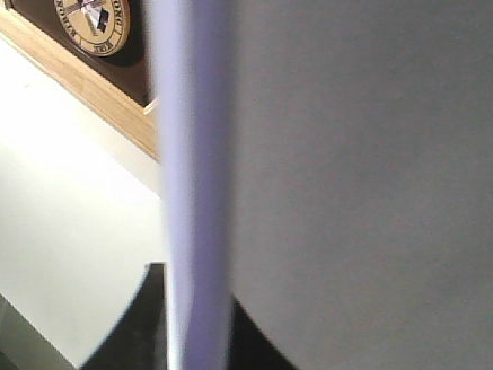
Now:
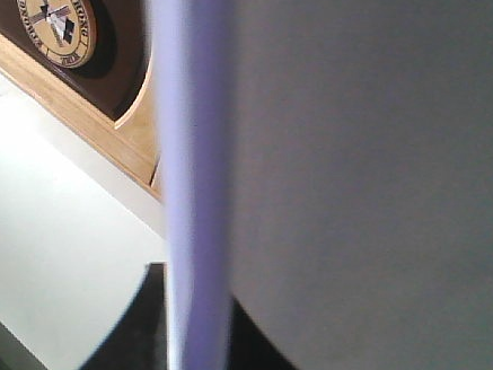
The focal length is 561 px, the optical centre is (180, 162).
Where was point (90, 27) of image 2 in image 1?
[125, 16]
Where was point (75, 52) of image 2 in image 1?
[108, 41]
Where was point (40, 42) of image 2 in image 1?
[73, 31]
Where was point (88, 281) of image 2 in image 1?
[110, 266]
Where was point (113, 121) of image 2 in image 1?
[142, 107]
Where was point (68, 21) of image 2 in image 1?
[103, 11]
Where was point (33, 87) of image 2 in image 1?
[63, 76]
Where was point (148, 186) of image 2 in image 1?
hidden
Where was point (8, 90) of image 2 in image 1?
[38, 80]
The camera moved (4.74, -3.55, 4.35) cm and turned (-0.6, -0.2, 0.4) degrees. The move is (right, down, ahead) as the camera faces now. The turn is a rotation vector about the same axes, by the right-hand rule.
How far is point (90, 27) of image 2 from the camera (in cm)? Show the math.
Match in image 1: (125, 16)
Lens distortion: small
Without the rotation = (125, 16) rotated by (0.6, 0.2, -0.4) degrees = (126, 10)
Shift in x = 126 - 90 = 36 px
Pixels from centre = 126 - 180 = -54 px
Depth = (focal length × move right - pixels from centre × move ahead) / shift = (561 × 4.74 - (-54) × 4.35) / 36 = (2659.14 - (-234.9)) / 36 = 2894.04 / 36 = 80.4 cm
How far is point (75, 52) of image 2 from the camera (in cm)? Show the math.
Match in image 1: (108, 41)
Lens distortion: small
Without the rotation = (108, 41) rotated by (0.6, 0.2, -0.4) degrees = (109, 35)
Shift in x = 109 - 75 = 34 px
Pixels from centre = 109 - 180 = -71 px
Depth = (focal length × move right - pixels from centre × move ahead) / shift = (561 × 4.74 - (-71) × 4.35) / 34 = (2659.14 - (-308.85)) / 34 = 2967.99 / 34 = 87.3 cm
